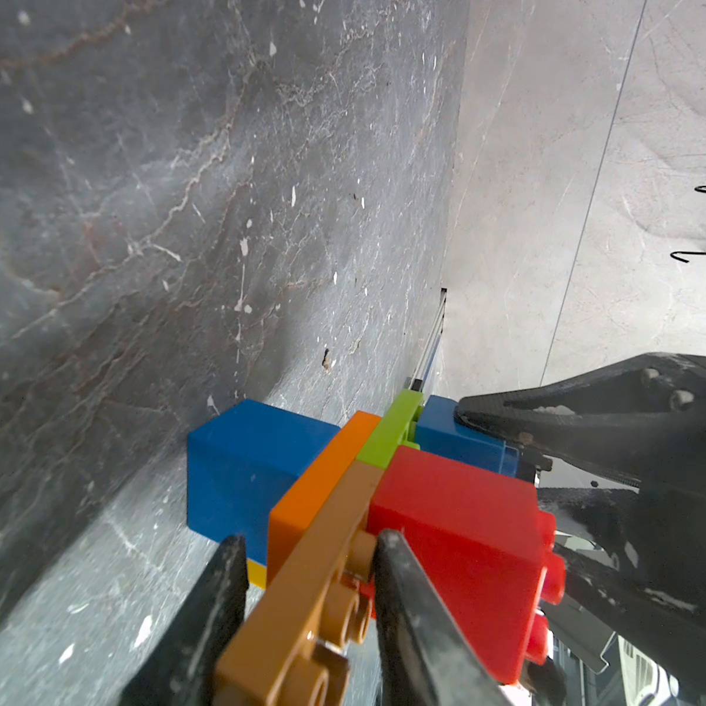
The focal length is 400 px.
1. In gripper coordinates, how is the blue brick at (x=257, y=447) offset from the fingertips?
0.6 in to the left / 0.3 in up / 1.1 in forward
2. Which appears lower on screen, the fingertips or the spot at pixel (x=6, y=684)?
the spot at pixel (x=6, y=684)
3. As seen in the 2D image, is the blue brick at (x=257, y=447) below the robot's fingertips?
no
